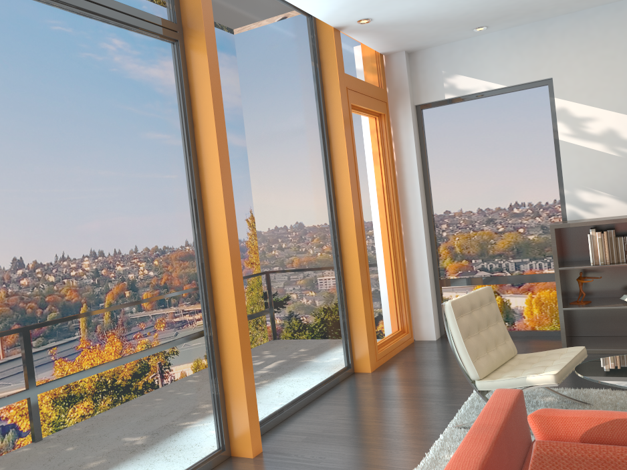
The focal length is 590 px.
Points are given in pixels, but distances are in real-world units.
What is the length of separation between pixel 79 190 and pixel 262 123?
1.87 metres

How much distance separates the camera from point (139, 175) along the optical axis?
3.29 meters

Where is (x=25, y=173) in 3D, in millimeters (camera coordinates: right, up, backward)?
(-1301, 278, -2657)

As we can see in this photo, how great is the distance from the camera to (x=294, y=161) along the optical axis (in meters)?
4.89

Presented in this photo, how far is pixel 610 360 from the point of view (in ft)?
11.0

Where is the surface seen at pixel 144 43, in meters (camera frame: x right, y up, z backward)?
(-0.98, 1.11, -3.42)

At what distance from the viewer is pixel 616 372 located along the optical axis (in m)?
3.11

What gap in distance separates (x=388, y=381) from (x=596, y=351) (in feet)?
6.09

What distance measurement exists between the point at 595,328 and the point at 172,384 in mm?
4207

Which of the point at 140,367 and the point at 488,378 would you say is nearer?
the point at 140,367

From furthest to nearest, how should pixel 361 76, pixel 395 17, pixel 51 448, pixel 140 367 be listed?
pixel 361 76 > pixel 395 17 > pixel 140 367 > pixel 51 448

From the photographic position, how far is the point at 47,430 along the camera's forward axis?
8.65 ft

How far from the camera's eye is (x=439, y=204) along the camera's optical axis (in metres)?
6.55

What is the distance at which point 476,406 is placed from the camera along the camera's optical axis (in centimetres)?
406

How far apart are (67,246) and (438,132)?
462 centimetres

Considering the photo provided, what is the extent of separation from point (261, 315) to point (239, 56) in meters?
1.88

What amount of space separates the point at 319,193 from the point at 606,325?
3014mm

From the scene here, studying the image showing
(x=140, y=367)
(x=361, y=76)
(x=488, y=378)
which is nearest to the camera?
(x=140, y=367)

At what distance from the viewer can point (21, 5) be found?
8.91 ft

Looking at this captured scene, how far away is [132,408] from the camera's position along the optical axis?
309 centimetres

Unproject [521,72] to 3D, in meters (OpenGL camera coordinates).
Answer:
(2.09, 1.63, -6.00)

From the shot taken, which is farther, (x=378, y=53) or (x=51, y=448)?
(x=378, y=53)

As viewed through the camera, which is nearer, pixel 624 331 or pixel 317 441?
pixel 317 441
